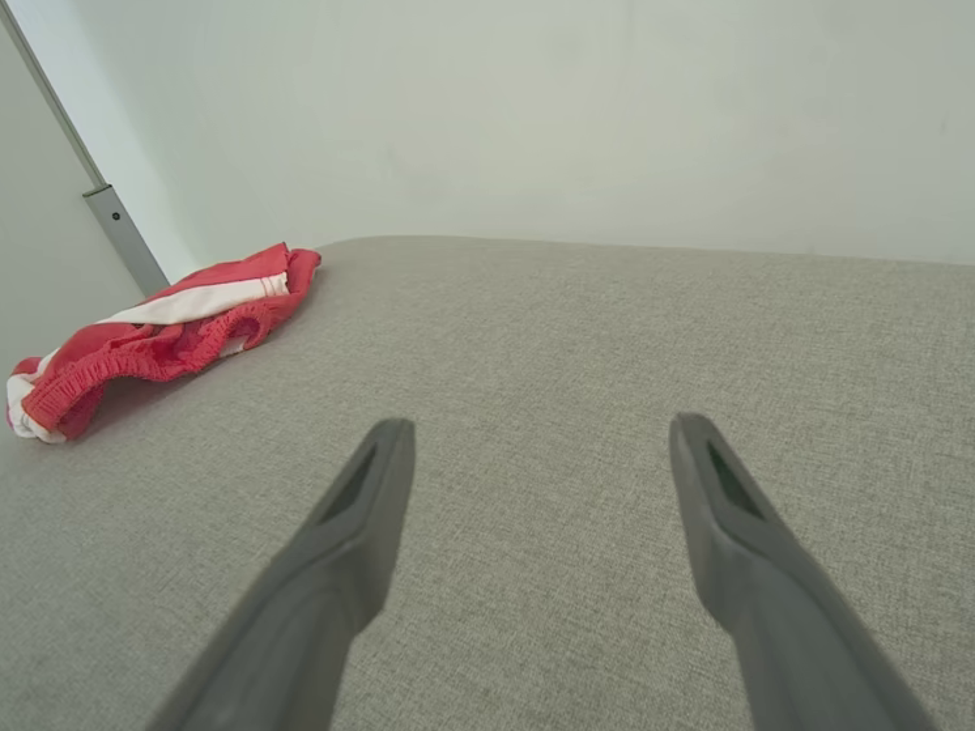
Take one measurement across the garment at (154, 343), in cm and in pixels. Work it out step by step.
Actual span ≈ 22.8 cm
Edge pixels: (8, 419), (321, 259)
Span in pixels = √((321 − 8)² + (419 − 259)²) = 352 px
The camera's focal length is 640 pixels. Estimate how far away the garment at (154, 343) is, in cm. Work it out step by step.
Depth = focal length × actual span / span in pixels = 640 × 22.8 / 352 = 41.5 cm
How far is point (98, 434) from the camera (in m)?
0.373
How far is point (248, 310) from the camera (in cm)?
40.3
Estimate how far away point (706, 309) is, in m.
0.337
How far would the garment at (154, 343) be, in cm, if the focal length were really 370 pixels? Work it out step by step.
Depth = focal length × actual span / span in pixels = 370 × 22.8 / 352 = 24.0 cm
